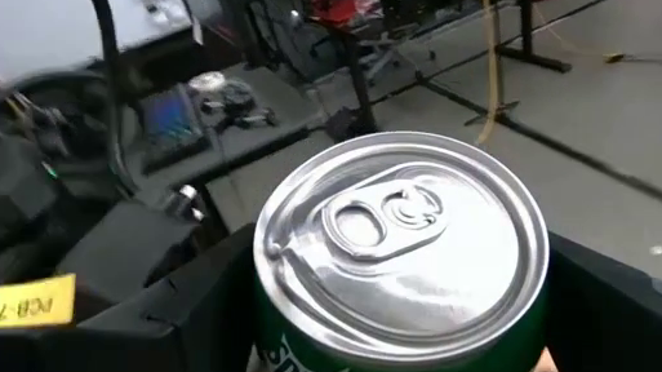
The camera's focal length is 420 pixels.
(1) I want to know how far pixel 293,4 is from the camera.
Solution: 346cm
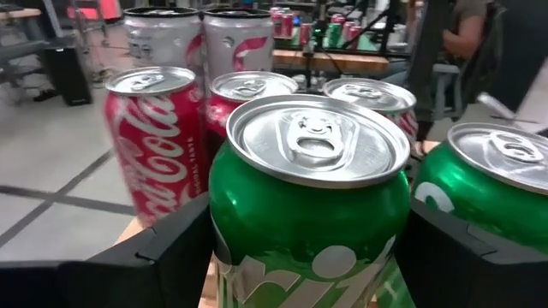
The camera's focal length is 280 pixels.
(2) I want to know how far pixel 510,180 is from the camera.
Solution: 10cm
